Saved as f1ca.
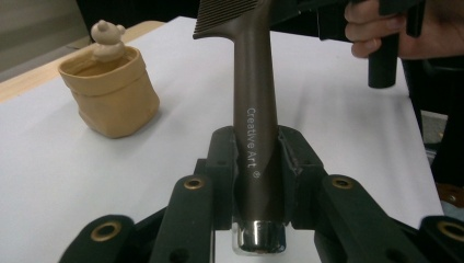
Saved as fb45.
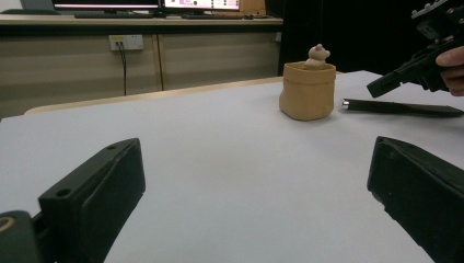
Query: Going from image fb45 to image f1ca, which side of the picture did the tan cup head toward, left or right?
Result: left
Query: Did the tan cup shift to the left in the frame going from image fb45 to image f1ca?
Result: yes
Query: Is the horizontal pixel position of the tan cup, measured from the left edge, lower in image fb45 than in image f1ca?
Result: no
